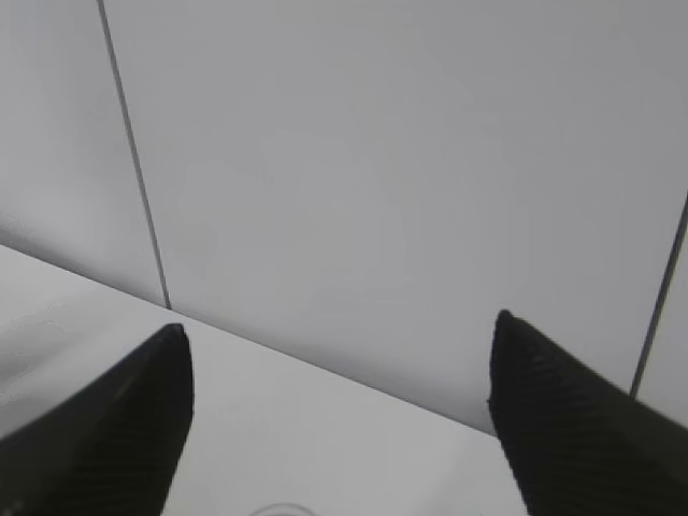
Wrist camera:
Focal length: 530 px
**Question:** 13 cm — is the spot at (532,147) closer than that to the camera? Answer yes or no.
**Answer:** No

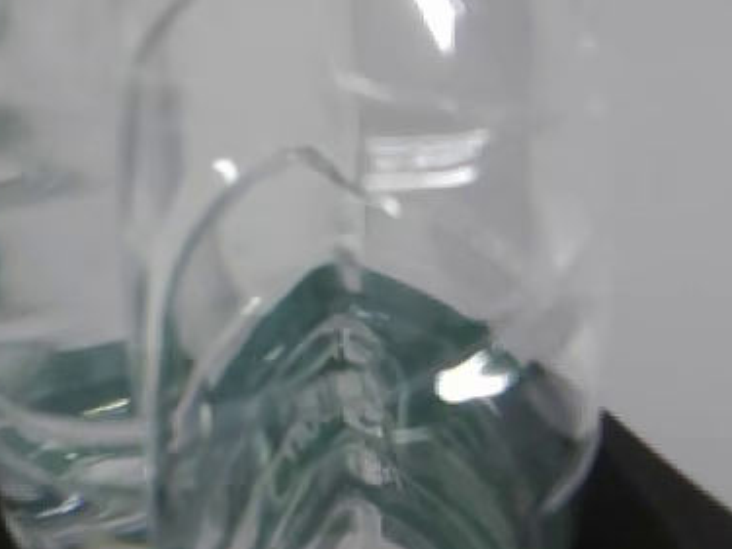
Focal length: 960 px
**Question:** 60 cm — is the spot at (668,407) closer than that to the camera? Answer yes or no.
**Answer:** Yes

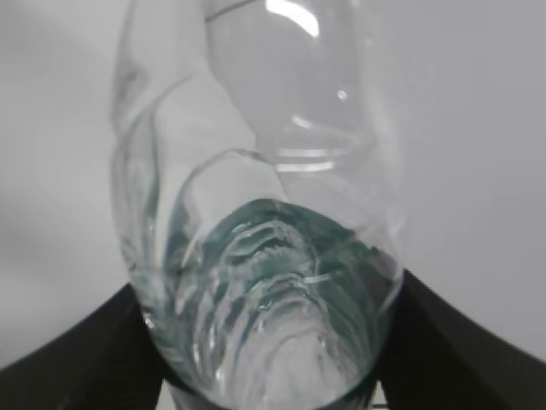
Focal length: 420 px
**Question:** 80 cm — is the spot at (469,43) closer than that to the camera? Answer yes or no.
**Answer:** Yes

